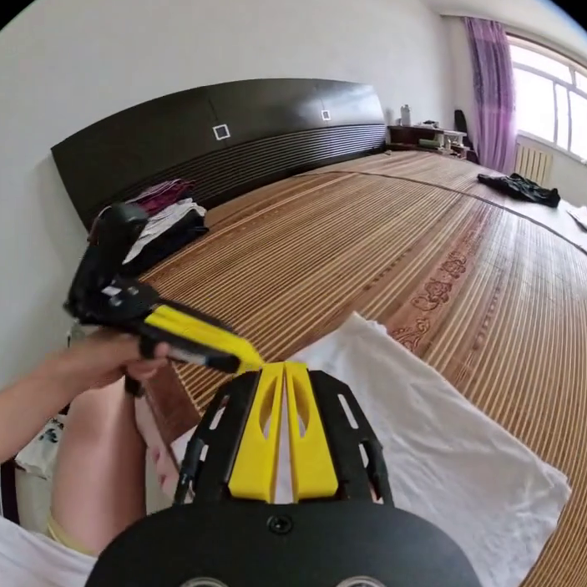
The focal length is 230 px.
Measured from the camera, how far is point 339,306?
438 millimetres

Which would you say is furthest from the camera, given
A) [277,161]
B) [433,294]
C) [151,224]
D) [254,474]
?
[277,161]

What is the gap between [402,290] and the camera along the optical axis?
441 mm

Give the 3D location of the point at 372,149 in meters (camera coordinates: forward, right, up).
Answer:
(2.033, 0.762, 1.409)

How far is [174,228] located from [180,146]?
692 millimetres

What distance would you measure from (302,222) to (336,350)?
532mm

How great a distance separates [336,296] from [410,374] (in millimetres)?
222

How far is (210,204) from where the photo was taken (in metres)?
1.323

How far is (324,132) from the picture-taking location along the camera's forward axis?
1639 mm

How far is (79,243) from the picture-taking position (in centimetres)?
97.5

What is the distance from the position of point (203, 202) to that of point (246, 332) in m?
1.148

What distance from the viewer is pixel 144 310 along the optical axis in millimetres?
173

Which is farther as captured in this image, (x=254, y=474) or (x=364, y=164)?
(x=364, y=164)

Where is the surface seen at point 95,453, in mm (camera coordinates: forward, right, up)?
(263, -365, -273)

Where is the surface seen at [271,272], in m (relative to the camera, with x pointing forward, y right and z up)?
(0.561, -0.051, 0.050)

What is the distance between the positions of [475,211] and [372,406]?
837 mm

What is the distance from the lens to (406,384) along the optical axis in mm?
262

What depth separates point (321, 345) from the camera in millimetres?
344

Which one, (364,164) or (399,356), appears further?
(364,164)

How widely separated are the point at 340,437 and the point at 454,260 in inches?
22.75

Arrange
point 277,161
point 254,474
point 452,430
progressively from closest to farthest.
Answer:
point 254,474
point 452,430
point 277,161

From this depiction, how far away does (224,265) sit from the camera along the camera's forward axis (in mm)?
627
